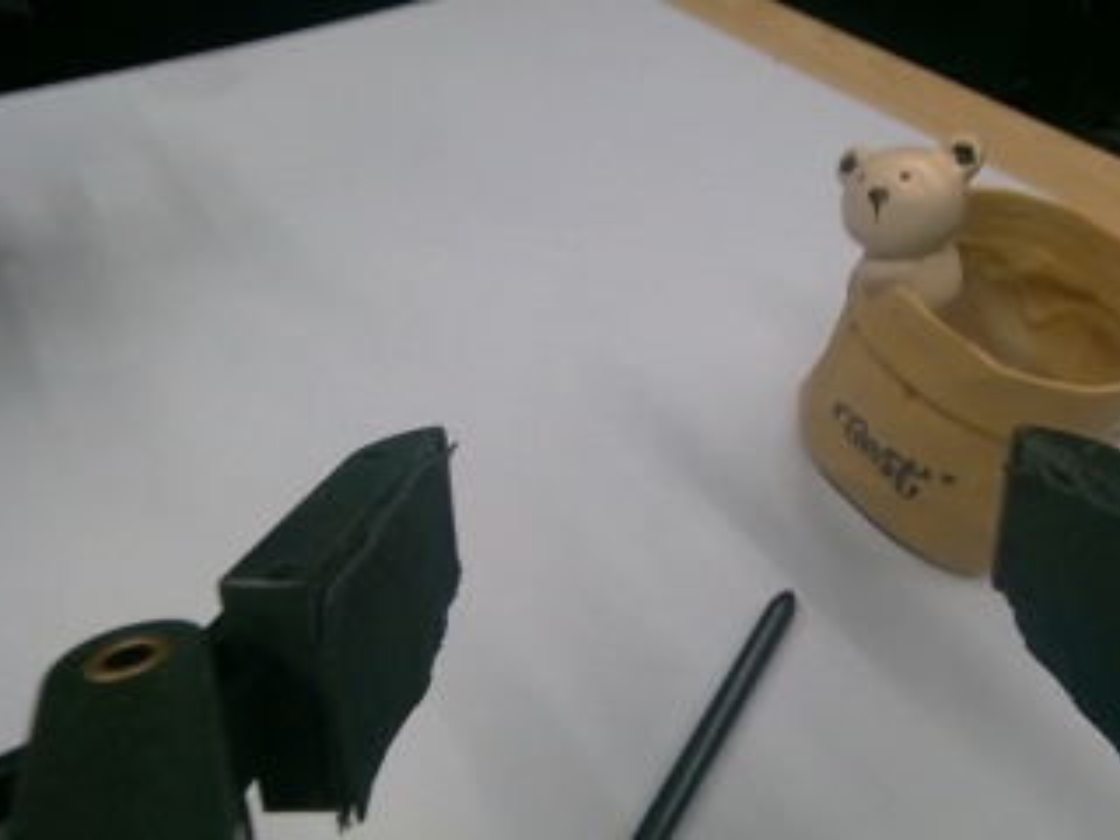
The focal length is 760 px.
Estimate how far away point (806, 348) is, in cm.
27.9
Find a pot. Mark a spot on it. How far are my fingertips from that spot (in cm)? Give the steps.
Where the fingertips would meet: pixel (717, 464), depth ≈ 11.2 cm
Pot: pixel (999, 411), depth ≈ 16.6 cm
Forward = object depth - fingertip depth = 16.6 - 11.2 = 5.4 cm
Right of the fingertips ≈ 6.6 cm
Down from the fingertips ≈ -0.8 cm
Distance = √(forward² + right² + down²) = √(5.4² + 6.6² + (-0.8)²) = 8.6 cm
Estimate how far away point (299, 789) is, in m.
0.064
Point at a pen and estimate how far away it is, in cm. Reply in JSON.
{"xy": [712, 719], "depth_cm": 18.4}
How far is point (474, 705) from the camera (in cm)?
18.9
